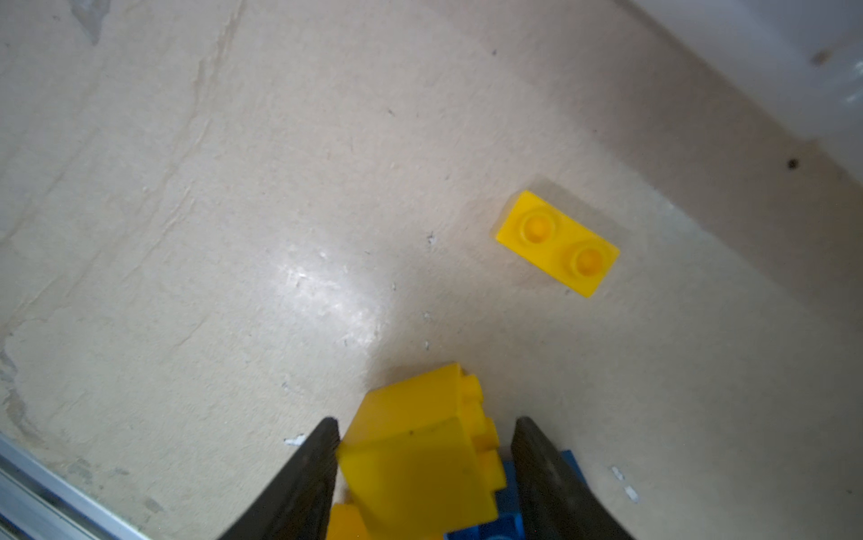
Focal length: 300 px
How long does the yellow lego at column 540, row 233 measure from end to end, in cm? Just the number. 3.1
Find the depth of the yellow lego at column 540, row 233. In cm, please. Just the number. 8.7
